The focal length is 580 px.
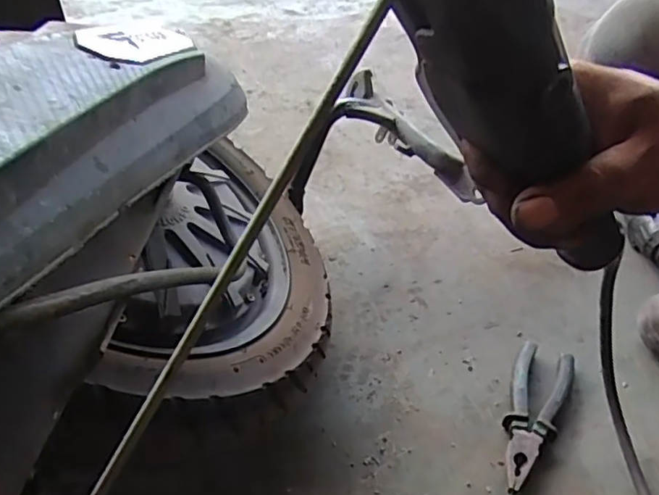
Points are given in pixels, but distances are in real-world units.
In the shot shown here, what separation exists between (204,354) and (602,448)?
1.262 ft

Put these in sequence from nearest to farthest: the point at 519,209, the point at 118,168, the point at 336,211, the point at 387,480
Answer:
the point at 519,209
the point at 118,168
the point at 387,480
the point at 336,211

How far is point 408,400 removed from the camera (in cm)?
57.6

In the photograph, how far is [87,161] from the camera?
29.0 centimetres

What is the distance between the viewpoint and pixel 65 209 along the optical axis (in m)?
0.266

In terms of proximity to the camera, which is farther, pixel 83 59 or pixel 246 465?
pixel 246 465

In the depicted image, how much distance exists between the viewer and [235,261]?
170mm

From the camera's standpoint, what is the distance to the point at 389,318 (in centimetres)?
66.3

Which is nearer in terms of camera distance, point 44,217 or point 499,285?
point 44,217

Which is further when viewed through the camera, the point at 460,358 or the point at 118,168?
the point at 460,358

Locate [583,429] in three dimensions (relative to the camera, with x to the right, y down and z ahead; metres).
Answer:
(0.246, 0.177, 0.554)

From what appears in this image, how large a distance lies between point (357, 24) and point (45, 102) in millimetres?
1185

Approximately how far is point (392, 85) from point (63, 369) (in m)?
0.930

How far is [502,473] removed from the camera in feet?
1.698

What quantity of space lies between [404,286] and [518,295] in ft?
0.446

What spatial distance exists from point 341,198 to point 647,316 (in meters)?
0.417

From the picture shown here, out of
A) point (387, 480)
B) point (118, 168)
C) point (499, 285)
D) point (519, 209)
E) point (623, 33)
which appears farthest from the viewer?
point (499, 285)

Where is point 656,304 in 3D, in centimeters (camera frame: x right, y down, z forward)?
(34.9, 6.2, 62.1)

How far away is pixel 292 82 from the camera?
43.85 inches

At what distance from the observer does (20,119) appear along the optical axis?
0.857 feet

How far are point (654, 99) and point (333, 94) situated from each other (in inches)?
6.25

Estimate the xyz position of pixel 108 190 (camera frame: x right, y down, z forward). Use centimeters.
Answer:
(-11.3, -2.8, 29.8)

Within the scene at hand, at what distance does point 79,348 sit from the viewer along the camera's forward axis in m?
0.278
